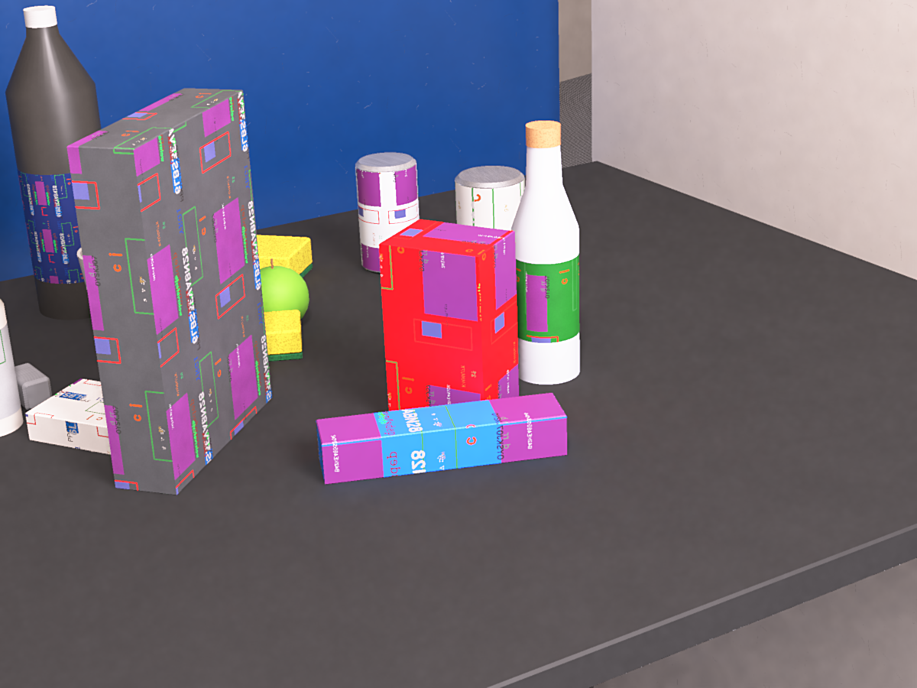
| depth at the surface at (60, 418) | 4.1 feet |
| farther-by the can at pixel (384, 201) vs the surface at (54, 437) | 1.1 feet |
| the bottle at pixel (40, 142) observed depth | 4.8 feet |
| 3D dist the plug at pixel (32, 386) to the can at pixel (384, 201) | 1.5 feet |
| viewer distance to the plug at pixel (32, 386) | 4.3 feet |
